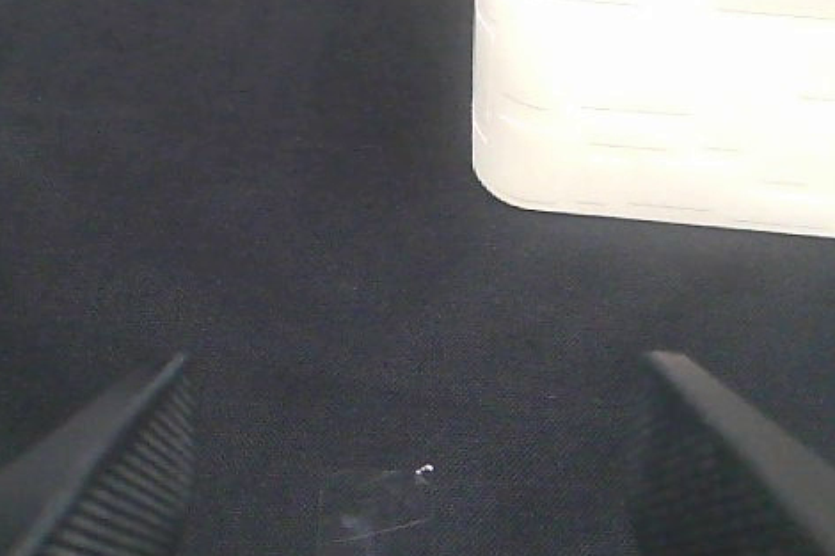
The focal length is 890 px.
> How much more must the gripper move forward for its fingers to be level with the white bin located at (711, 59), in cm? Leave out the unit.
23.5
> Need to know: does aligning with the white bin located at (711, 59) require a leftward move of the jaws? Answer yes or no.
No
